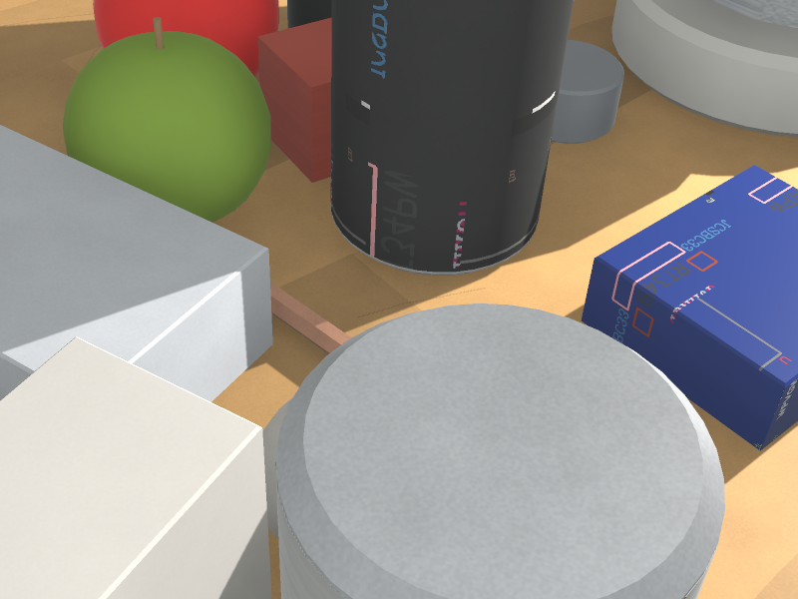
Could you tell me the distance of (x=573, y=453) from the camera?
161mm

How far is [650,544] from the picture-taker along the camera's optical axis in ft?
0.49

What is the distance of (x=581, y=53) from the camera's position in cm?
44.7

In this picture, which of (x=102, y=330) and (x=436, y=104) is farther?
(x=436, y=104)

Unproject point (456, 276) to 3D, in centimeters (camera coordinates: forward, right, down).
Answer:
(37.8, 1.9, -0.8)

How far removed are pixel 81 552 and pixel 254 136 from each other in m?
0.18

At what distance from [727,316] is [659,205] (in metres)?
0.10

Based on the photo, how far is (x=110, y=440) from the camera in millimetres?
233

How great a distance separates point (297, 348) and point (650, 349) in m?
0.11

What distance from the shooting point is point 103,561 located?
0.21 m

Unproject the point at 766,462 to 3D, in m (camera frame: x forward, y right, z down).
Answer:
(0.322, 0.106, 0.047)

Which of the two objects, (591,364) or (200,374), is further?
(200,374)

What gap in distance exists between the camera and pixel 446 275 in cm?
37.6

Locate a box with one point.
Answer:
(713, 301)

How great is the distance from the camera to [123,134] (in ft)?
1.13

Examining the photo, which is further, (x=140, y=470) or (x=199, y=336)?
(x=199, y=336)

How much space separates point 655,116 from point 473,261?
0.443ft

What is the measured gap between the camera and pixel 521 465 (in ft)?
0.52
